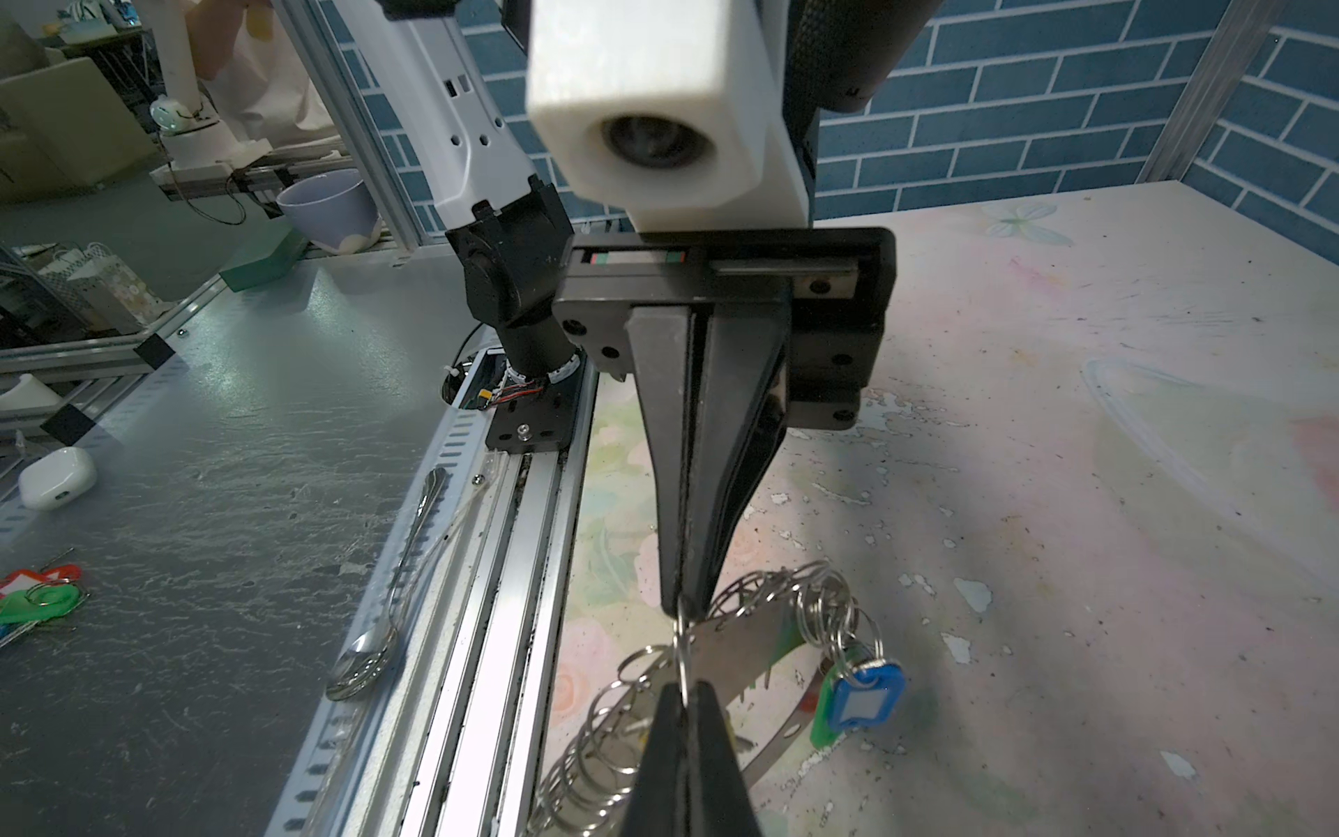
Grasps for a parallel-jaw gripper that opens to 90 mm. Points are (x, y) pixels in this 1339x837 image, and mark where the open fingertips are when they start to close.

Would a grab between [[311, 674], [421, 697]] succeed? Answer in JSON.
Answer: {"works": true}

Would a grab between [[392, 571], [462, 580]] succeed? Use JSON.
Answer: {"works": false, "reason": "misses"}

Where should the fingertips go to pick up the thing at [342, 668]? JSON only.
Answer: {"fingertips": [[301, 727], [432, 614]]}

